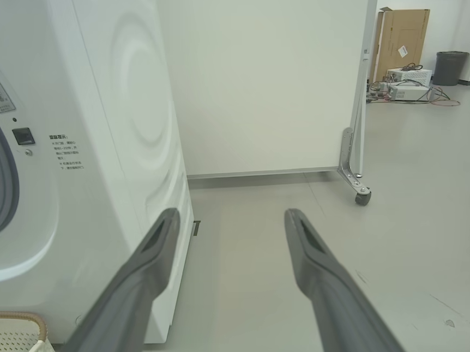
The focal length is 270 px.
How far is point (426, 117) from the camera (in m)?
1.80
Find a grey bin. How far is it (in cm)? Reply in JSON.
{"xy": [448, 67], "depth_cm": 242.9}
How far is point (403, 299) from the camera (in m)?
0.62
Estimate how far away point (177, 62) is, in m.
0.90
